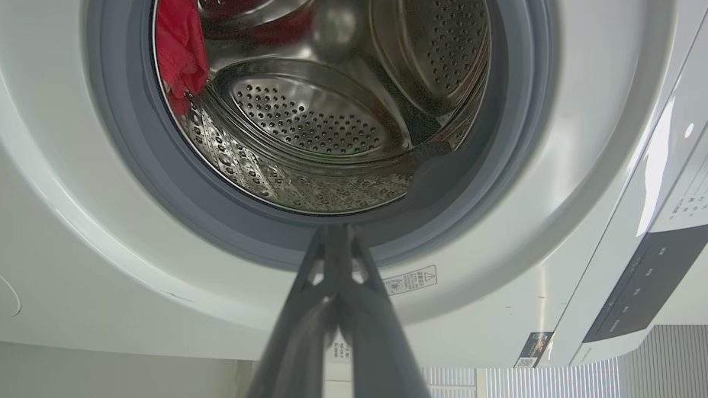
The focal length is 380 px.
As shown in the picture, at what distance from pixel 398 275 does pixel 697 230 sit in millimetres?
279

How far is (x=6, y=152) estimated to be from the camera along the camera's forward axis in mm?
295

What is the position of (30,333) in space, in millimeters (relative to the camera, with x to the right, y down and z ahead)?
(-397, 165, 431)

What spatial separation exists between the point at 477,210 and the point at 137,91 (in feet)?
1.023

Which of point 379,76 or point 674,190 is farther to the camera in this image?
point 379,76

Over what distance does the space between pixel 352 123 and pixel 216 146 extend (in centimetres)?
25.6

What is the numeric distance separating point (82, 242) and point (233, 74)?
0.422 metres

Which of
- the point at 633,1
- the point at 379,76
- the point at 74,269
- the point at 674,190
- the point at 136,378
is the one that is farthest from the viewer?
the point at 136,378

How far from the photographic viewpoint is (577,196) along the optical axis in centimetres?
32.1

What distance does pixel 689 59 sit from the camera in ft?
0.839

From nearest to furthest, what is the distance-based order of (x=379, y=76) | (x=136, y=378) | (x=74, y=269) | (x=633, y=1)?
(x=633, y=1) < (x=74, y=269) < (x=379, y=76) < (x=136, y=378)

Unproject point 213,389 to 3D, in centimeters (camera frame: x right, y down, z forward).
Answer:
(-49.5, 67.3, 127.3)

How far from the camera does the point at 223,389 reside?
54.11 inches

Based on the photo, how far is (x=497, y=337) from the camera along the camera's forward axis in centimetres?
40.4

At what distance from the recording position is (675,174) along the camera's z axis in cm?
30.2

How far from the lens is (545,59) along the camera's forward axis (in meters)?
0.273

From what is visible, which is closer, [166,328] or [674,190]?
[674,190]

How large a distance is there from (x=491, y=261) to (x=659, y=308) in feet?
0.700

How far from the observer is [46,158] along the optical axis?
31.7cm

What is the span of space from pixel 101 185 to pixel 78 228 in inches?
1.89

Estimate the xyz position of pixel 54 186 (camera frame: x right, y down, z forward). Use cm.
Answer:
(-26.9, -1.2, 32.5)

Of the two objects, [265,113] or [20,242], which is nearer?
[20,242]

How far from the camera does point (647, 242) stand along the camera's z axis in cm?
33.8
